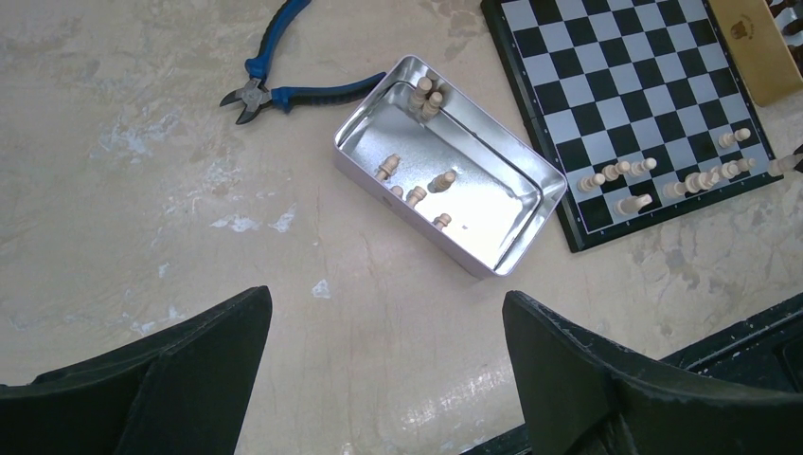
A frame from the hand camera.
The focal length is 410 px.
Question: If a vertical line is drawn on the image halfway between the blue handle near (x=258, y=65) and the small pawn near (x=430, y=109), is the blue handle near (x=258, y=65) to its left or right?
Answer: left

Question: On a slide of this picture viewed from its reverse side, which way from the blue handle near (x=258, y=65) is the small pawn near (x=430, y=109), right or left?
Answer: left

